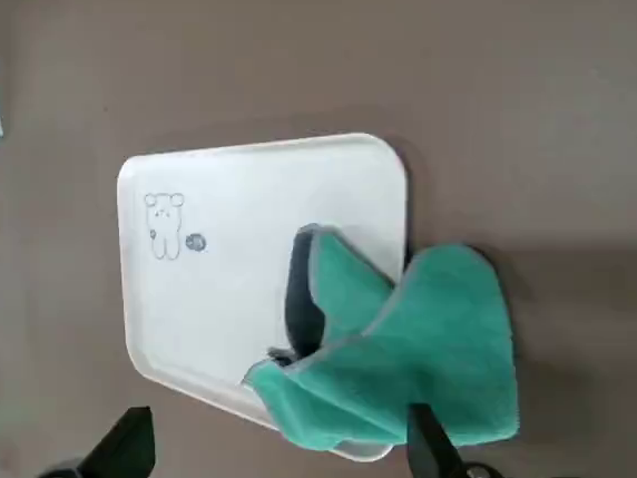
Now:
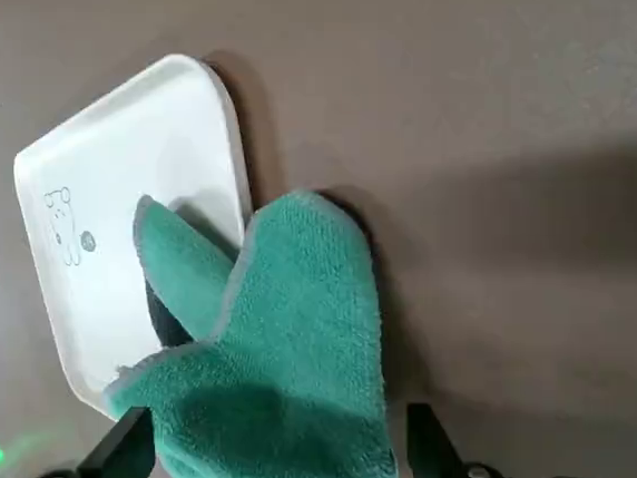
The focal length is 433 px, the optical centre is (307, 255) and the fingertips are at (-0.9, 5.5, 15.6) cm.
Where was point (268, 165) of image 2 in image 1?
[424, 220]
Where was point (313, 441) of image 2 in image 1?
[459, 402]
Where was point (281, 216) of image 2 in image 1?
[448, 259]
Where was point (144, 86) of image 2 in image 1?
[315, 143]
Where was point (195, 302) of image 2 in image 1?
[354, 307]
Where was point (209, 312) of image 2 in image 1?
[366, 315]
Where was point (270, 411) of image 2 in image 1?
[422, 383]
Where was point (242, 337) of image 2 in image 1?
[396, 333]
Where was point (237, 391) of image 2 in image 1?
[395, 368]
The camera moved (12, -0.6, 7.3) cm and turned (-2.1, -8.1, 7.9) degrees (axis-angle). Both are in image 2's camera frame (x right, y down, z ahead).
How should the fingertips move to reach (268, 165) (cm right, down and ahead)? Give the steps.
Match in image 1: (424, 220)
Lens distortion: small
With the camera's turn undone = (424, 220) rotated by (2.1, 8.1, -7.9) degrees = (486, 181)
Shift in x = 486 - 268 = 218 px
Pixels from centre = 486 - 307 = 179 px
Depth = (focal length * move right - pixels from centre * move ahead) / shift = (433 * 12 - 179 * 7.3) / 218 = (5196 - 1306.7) / 218 = 3889.3 / 218 = 17.8 cm
Right of the camera = (x - centre x) * depth / focal length = (268 - 307) * 17.8 / 433 = -1.6 cm
Down from the camera = (y - centre y) * depth / focal length = (165 - 255) * 17.8 / 433 = -3.7 cm
From the fingertips = (right, down, depth) - fingertips = (-1.6, -3.7, 17.8) - (-0.9, 5.5, 15.6) = (-0.7, -9.2, 2.2) cm
If I closed now, would that point be between the fingertips? no
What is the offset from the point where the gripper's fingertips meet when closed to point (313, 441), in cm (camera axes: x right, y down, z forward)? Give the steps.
Match in image 1: (459, 402)
Lens distortion: small
With the camera's turn undone = (459, 402) rotated by (2.1, 8.1, -7.9) degrees = (549, 366)
Shift in x = 549 - 313 = 236 px
Pixels from centre = 549 - 307 = 242 px
Depth = (focal length * move right - pixels from centre * move ahead) / shift = (433 * 12 - 242 * 7.3) / 236 = (5196 - 1766.6) / 236 = 3429.4 / 236 = 14.5 cm
Right of the camera = (x - centre x) * depth / focal length = (313 - 307) * 14.5 / 433 = 0.2 cm
Down from the camera = (y - centre y) * depth / focal length = (441 - 255) * 14.5 / 433 = 6.2 cm
From the fingertips = (right, down, depth) - fingertips = (0.2, 6.2, 14.5) - (-0.9, 5.5, 15.6) = (1.1, 0.7, -1.1) cm
If I closed now, would that point be between the fingertips? yes
